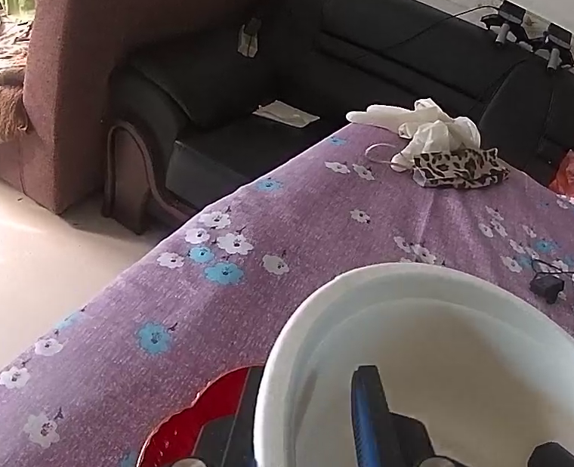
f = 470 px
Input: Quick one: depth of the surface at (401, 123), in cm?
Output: 60.4
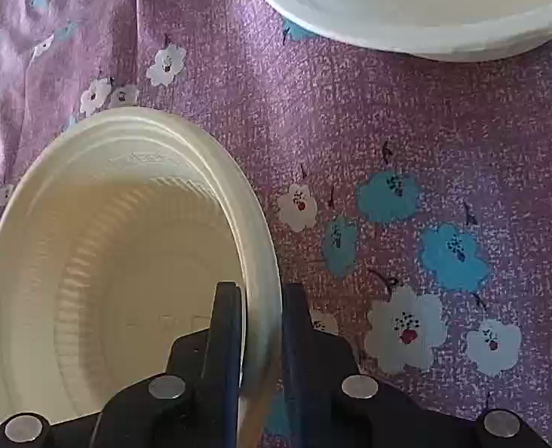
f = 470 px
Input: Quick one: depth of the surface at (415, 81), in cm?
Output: 15.5
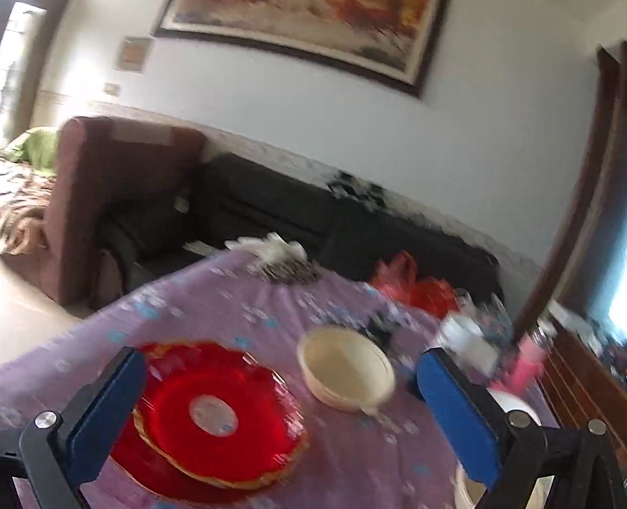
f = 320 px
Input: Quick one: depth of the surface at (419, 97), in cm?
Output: 164.5
